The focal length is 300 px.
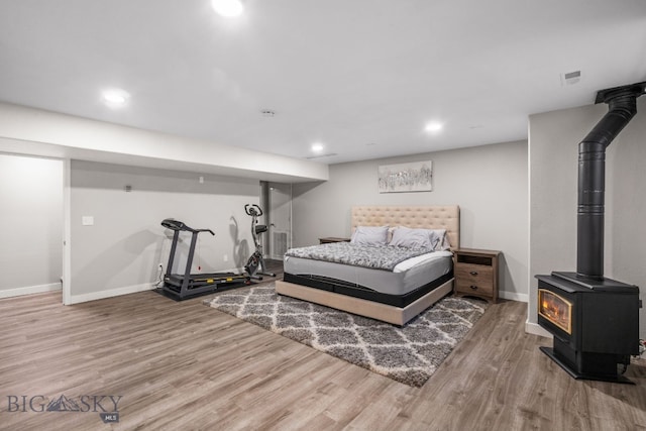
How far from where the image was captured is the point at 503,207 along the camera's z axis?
15.3ft

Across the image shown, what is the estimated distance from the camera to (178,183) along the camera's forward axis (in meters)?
5.45

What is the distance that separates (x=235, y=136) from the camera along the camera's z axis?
4375mm

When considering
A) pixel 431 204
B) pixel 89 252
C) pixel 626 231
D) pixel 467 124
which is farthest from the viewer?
pixel 431 204

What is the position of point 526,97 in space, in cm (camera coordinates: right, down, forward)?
(193, -112, 283)

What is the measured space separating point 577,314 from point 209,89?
12.0ft

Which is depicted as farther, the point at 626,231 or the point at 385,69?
the point at 626,231

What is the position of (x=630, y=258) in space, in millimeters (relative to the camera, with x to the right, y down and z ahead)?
(2839, 401, 2752)

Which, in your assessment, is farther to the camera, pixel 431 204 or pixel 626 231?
pixel 431 204

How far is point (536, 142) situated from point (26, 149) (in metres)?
5.90

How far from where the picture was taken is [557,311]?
265 cm

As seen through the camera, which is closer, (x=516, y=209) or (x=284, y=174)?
(x=516, y=209)

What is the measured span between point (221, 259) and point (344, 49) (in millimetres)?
5050

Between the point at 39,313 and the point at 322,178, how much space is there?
5122mm

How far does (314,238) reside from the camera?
7262 mm

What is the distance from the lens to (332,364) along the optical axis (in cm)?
262

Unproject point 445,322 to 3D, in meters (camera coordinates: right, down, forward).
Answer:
(1.46, 1.27, 3.55)

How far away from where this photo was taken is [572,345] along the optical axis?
7.91 feet

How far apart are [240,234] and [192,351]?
372cm

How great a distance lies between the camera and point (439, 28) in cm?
178

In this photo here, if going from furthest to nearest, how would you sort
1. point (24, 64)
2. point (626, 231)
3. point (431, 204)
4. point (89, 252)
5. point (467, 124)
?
point (431, 204) > point (89, 252) > point (467, 124) > point (626, 231) > point (24, 64)

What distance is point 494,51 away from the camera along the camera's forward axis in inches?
80.4

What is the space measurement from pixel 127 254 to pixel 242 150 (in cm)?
252
